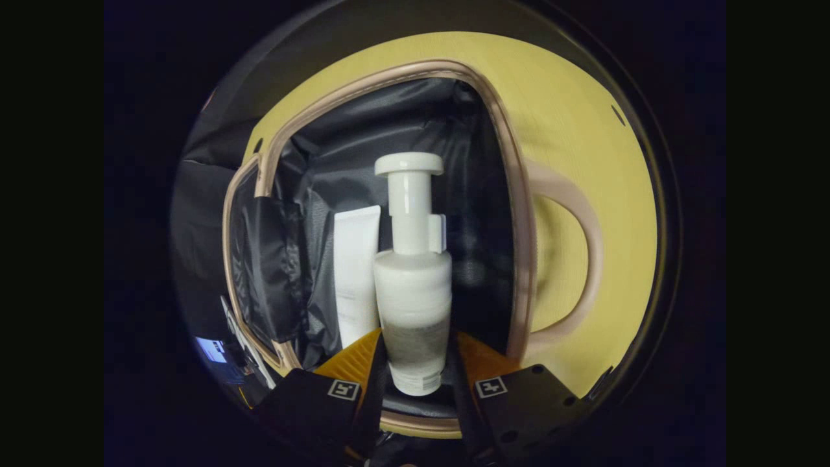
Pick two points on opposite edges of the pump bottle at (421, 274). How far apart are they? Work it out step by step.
Actual size ≈ 3.7 cm
Opposite edges: (373, 274), (451, 274)
Apparent size = 451 - 373 = 78 px
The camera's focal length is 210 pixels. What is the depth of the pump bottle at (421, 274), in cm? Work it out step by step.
Distance from the camera = focal length × actual size / apparent size = 210 × 3.7 / 78 = 10.0 cm
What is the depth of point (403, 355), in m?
0.112
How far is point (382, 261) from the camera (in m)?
0.100
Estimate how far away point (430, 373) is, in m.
0.116
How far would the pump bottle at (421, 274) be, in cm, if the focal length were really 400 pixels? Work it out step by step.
Distance from the camera = focal length × actual size / apparent size = 400 × 3.7 / 78 = 19.0 cm
